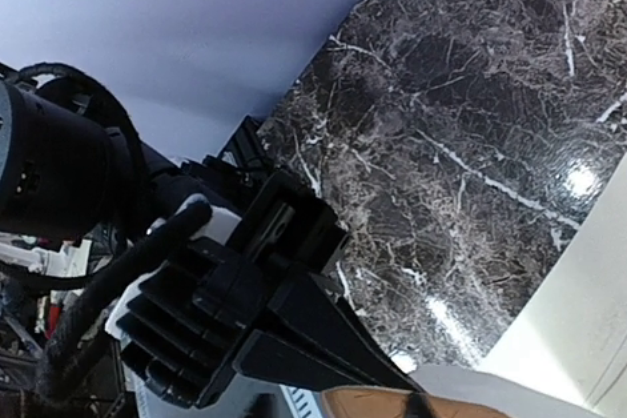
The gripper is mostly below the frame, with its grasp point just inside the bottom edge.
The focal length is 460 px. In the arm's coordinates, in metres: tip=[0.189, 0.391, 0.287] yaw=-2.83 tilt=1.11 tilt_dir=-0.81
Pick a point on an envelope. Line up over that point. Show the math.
Envelope: pixel (613, 338)
Where the gripper would land: (589, 384)
Gap right in the picture ≈ 0.022 m
Gap up in the picture ≈ 0.031 m
Picture right, in the arm's axes = (cos(yaw), sin(yaw)) = (cos(-2.83), sin(-2.83)) = (-0.952, -0.307)
Picture up, in the arm's axes = (-sin(yaw), cos(yaw)) = (0.307, -0.952)
Move = gap right × picture right + gap up × picture up = 0.022 × (-0.952, -0.307) + 0.031 × (0.307, -0.952) = (-0.011, -0.036) m
Goal = tip + move = (0.189, 0.391) + (-0.011, -0.036) = (0.178, 0.355) m
Length of the move = √((-0.011)² + (-0.036)²) = 0.038 m
Lined up before moving (within 0.02 m)? 0.038 ≥ 0.02, so no
